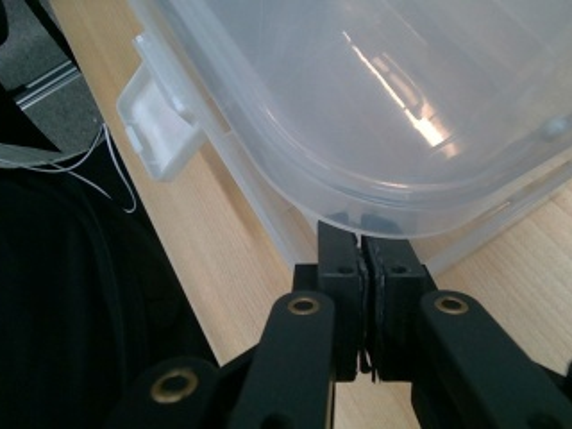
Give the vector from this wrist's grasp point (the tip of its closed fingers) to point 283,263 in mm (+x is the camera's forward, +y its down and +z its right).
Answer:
(148, 24, -21)

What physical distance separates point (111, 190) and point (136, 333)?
16.5cm

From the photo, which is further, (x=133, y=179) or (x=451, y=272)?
(x=133, y=179)

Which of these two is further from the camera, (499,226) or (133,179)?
(133,179)

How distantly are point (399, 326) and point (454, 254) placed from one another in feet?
0.57

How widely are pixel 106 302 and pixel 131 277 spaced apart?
0.03 metres

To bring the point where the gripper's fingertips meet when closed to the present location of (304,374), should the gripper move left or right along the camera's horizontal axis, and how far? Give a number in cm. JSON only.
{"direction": "left", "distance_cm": 1.7}

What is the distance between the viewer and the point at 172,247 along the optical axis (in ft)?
0.94

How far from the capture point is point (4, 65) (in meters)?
1.43

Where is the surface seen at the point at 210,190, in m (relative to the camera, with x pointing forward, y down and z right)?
(0.294, -0.018, -0.055)

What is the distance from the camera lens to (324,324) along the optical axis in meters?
0.07

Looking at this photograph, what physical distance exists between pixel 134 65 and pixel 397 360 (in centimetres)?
36.0

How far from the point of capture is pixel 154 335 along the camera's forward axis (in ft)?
0.98

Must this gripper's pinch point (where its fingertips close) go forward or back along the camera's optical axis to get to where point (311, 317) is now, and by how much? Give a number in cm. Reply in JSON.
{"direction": "back", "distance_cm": 4.3}

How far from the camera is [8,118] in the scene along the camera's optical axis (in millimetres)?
440

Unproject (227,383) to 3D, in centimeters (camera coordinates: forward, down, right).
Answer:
(6.0, 2.6, -0.9)

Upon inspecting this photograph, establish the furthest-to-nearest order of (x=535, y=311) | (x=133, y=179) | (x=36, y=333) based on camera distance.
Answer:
1. (x=133, y=179)
2. (x=36, y=333)
3. (x=535, y=311)

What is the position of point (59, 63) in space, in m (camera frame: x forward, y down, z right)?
(1.371, -0.507, -0.753)

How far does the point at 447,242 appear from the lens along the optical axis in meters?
0.23

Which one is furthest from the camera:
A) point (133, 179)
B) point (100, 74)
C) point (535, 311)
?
point (100, 74)

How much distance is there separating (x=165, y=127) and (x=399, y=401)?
20.8cm

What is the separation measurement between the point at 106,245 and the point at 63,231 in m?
0.03

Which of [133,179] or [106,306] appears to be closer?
[106,306]

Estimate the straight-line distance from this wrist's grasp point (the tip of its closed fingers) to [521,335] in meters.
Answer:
0.16

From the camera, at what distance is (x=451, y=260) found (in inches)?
9.09

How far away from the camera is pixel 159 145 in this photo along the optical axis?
0.23 m

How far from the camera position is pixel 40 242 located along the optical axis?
300 millimetres
